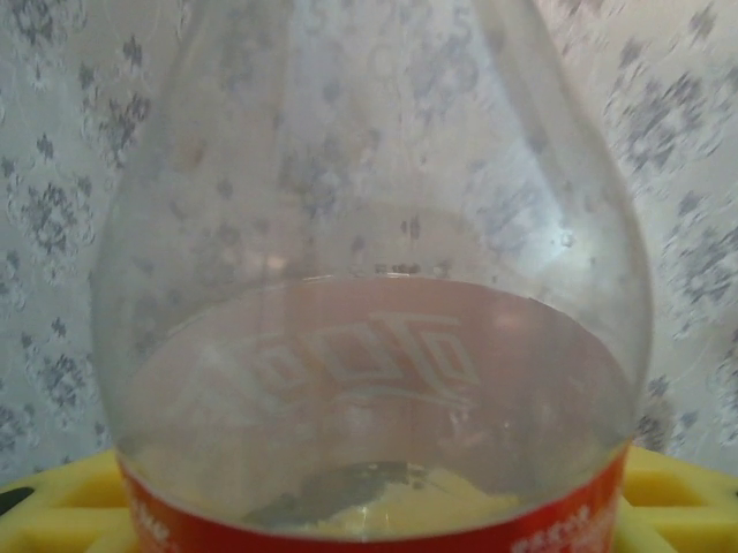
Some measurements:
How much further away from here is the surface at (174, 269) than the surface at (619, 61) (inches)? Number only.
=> 2.1
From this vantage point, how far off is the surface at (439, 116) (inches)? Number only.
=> 10.1
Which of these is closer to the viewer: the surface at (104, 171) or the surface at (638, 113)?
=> surface at (638, 113)
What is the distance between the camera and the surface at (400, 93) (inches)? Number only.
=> 10.1
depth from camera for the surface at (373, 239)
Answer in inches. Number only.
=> 10.6
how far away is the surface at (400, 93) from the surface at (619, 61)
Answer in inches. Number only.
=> 4.5
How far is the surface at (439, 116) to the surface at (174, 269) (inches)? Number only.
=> 7.2
